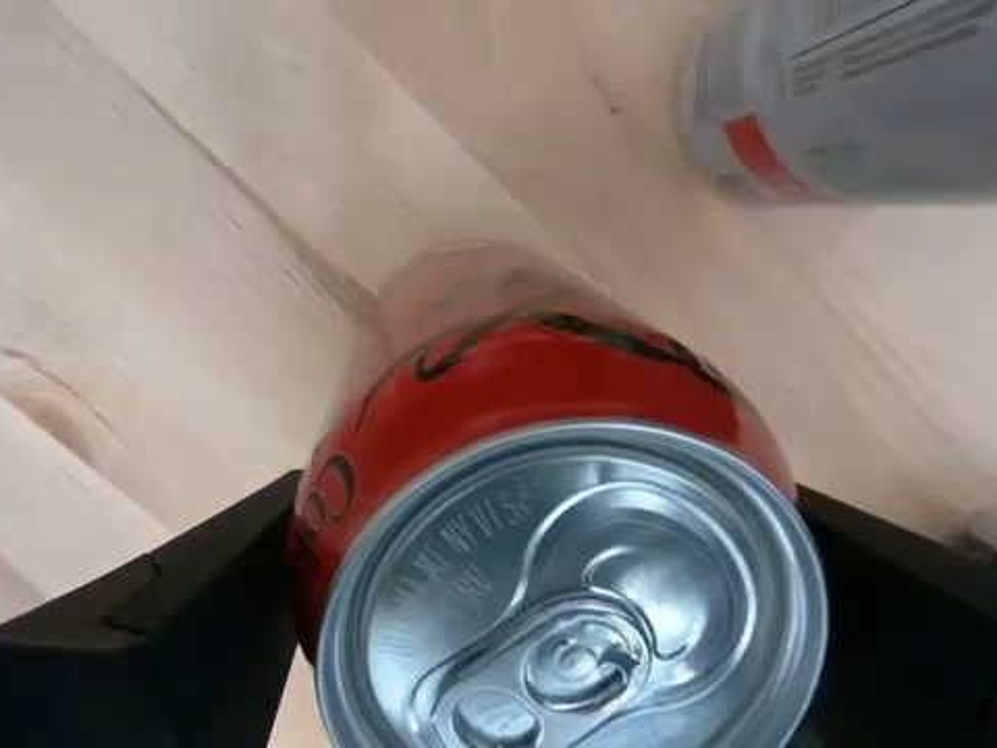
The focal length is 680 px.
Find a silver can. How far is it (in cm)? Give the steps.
Position in the image: (576, 605)
Edges: (335, 583), (823, 583)
Apparent size = 823 − 335 = 488 px
Physical size ≈ 5.2 cm
Depth = focal length × physical size ÷ apparent size = 680 × 5.2 ÷ 488 = 7.2 cm
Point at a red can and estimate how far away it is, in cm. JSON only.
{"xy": [503, 352], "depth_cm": 7.7}
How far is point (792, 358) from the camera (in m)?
0.187
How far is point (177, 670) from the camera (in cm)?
6.4
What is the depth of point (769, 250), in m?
0.180
